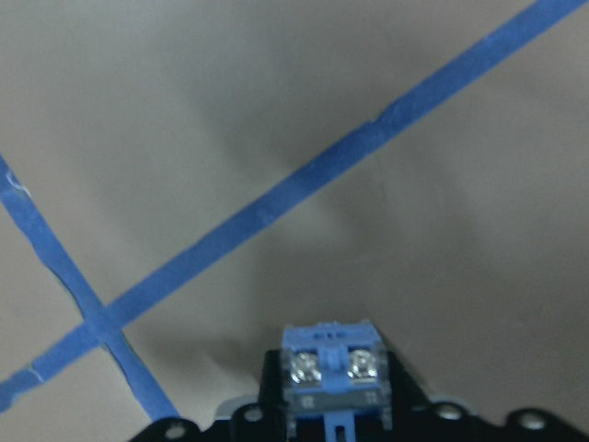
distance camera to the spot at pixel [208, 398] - 6.6 inches
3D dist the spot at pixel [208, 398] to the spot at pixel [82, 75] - 5.2 inches
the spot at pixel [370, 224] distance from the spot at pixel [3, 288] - 5.7 inches
